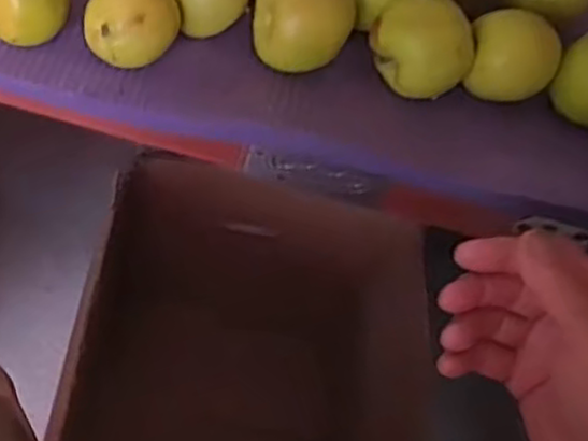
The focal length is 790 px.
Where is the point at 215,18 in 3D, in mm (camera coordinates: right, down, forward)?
(-55, -131, 526)

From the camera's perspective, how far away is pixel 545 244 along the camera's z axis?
0.391 metres

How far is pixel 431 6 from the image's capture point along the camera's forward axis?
1.708 feet

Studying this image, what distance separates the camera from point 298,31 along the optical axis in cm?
51.7

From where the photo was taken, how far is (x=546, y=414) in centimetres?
39.3

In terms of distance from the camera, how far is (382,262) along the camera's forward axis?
2.654 ft

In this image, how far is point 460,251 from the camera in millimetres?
414

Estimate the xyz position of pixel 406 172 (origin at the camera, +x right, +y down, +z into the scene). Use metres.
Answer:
(0.065, -0.029, 0.535)

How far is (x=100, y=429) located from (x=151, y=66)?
1.311ft

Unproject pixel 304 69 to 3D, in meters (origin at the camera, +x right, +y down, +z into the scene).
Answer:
(0.002, -0.097, 0.533)

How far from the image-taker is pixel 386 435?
0.737 metres

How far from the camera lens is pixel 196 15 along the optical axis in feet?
1.708

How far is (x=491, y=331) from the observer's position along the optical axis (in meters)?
0.425
